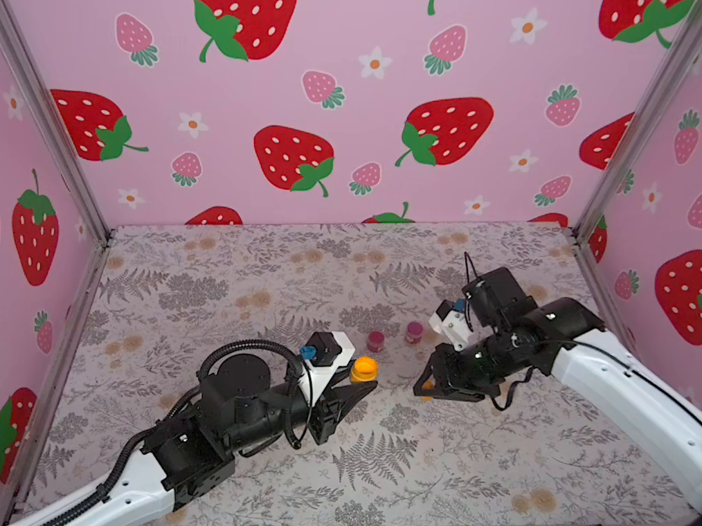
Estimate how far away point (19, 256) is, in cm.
93.7
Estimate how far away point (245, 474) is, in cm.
87.2
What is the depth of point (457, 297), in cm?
111.2
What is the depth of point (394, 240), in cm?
122.7
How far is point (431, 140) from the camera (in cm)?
108.5
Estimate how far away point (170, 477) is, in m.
0.516
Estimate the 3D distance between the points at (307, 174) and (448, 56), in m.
0.380
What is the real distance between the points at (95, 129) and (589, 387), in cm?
100.9
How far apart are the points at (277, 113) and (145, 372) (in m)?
0.585
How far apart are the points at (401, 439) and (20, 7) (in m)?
0.997
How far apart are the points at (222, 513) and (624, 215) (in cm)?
105.3
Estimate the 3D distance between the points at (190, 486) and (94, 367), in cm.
57.0
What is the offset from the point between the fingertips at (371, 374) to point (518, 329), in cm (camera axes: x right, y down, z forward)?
15.6, -6.9, -9.8
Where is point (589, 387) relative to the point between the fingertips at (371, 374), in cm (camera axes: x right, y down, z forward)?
21.0, -1.5, -14.6
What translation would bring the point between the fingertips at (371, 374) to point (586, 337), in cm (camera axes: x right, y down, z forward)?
21.6, -6.4, -12.9
